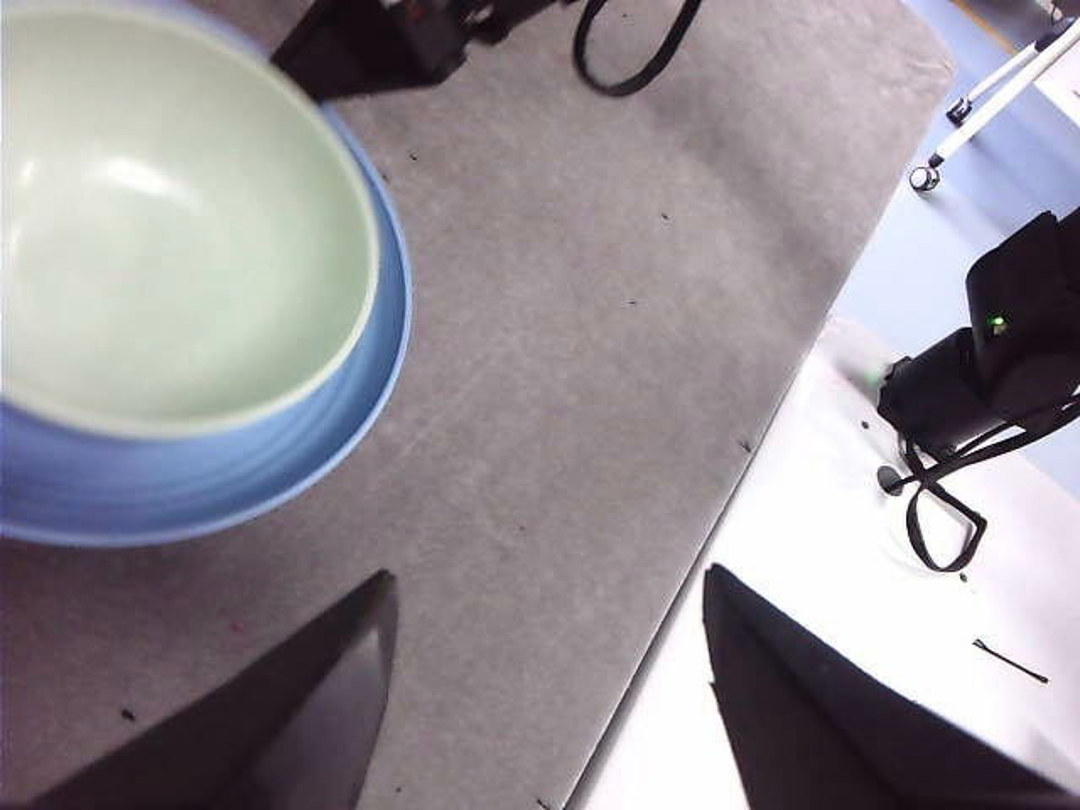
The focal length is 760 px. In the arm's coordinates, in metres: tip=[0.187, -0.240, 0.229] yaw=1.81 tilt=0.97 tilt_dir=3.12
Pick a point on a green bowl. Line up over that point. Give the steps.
Green bowl: at (189, 277)
Spot straight below the gripper: (360, 762)
Error right in the picture ≈ -0.093 m
Error up in the picture ≈ 0.154 m
Picture right, in the arm's axes = (cos(yaw), sin(yaw)) = (cos(1.81), sin(1.81)) = (-0.237, 0.972)
Picture up, in the arm's axes = (-sin(yaw), cos(yaw)) = (-0.972, -0.237)
Move = error right × picture right + error up × picture up = -0.093 × (-0.237, 0.972) + 0.154 × (-0.972, -0.237) = (-0.128, -0.127) m
Target = tip + move = (0.187, -0.240) + (-0.128, -0.127) = (0.059, -0.367) m
Distance to move = √((-0.128)² + (-0.127)²) = 0.180 m
Already lined up (within 0.02 m)? 0.180 ≥ 0.02, so no
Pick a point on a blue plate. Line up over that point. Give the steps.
Blue plate: at (76, 488)
Spot straight below the gripper: (360, 762)
Error right in the picture ≈ -0.108 m
Error up in the picture ≈ 0.069 m
Picture right, in the arm's axes = (cos(yaw), sin(yaw)) = (cos(1.81), sin(1.81)) = (-0.237, 0.972)
Picture up, in the arm's axes = (-sin(yaw), cos(yaw)) = (-0.972, -0.237)
Move = error right × picture right + error up × picture up = -0.108 × (-0.237, 0.972) + 0.069 × (-0.972, -0.237) = (-0.041, -0.121) m
Target = tip + move = (0.187, -0.240) + (-0.041, -0.121) = (0.146, -0.361) m
Distance to move = √((-0.041)² + (-0.121)²) = 0.128 m
Already lined up (within 0.02 m)? 0.128 ≥ 0.02, so no
